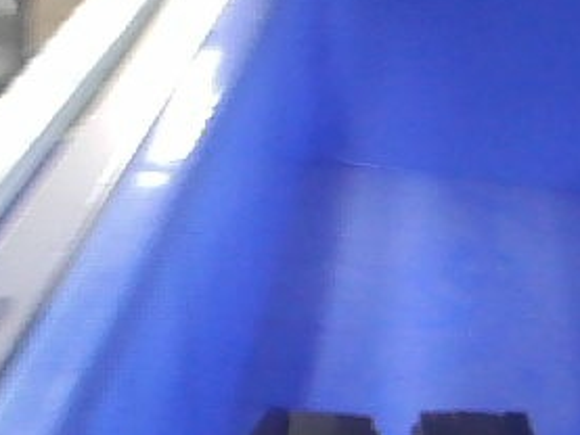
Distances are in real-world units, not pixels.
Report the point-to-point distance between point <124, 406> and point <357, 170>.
389 mm

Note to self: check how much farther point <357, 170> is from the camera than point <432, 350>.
145 mm

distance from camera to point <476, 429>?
113 mm

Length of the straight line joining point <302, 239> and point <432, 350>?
115 mm

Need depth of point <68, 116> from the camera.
763 mm

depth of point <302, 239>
599 mm

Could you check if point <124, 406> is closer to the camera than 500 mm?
yes

